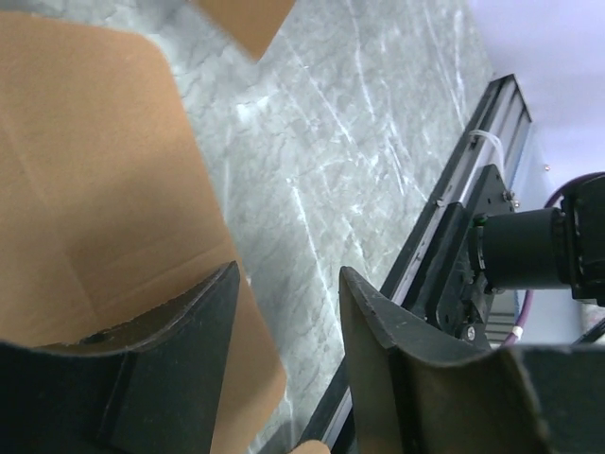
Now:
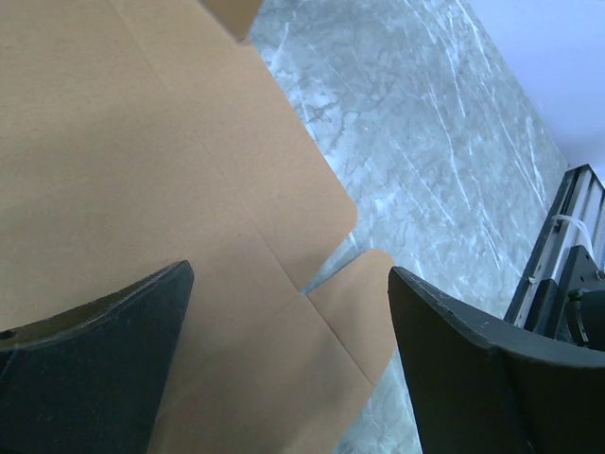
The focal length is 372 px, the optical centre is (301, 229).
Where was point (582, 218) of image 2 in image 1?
[499, 135]
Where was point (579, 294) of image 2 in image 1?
[484, 219]
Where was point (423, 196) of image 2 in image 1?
[311, 102]
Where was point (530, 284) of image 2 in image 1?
[438, 207]
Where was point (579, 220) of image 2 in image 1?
[496, 137]
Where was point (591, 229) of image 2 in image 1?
[506, 146]
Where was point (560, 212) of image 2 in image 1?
[478, 127]
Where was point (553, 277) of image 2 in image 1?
[461, 200]
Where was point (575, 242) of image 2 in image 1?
[488, 161]
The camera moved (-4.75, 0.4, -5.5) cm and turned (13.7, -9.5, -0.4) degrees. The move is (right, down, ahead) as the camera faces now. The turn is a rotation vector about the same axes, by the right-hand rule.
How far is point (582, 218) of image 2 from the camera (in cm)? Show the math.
Same point in image 1: (499, 135)
Lens distortion: small
With the camera's turn undone = (499, 135) rotated by (-13.7, 9.5, 0.4) degrees = (579, 223)
Disparity in y = 223 - 218 = 5 px, too small to triangulate
Depth by eye ≈ 43.8 cm
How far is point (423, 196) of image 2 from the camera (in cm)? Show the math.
Same point in image 1: (311, 102)
Lens distortion: small
With the camera's turn undone = (311, 102) rotated by (-13.7, 9.5, 0.4) degrees = (372, 195)
Disparity in x = 372 - 423 = -51 px
Pixels from centre = 372 - 301 = 71 px
Depth = (focal length * move right - pixels from centre * move ahead) / disparity = (372 * (-4.75) - 71 * (-5.5)) / (-51) = (-1767 - (-390.5)) / (-51) = -1376.5 / (-51) = 27.0 cm
